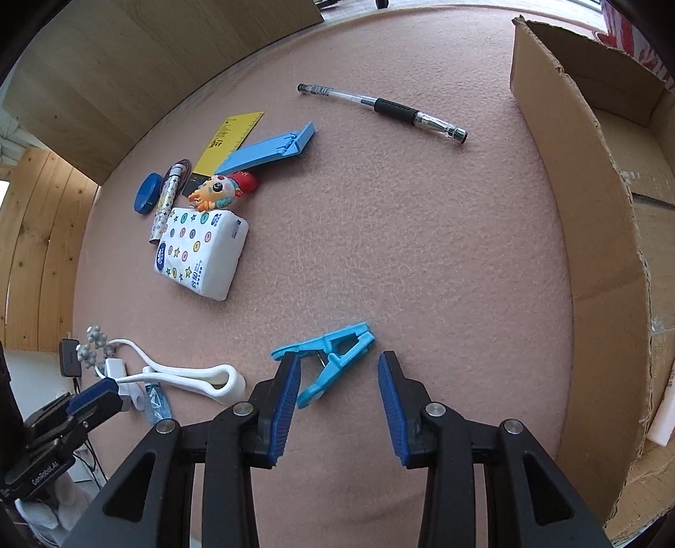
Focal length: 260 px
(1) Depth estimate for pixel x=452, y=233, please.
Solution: 12.4 centimetres.
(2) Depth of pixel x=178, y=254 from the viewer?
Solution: 15.3 centimetres.
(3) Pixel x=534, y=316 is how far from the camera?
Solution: 10.0 centimetres.
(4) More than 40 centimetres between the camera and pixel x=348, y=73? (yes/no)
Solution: No.
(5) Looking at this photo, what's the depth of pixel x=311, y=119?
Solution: 17.7 centimetres.
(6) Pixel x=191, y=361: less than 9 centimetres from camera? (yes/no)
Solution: No.
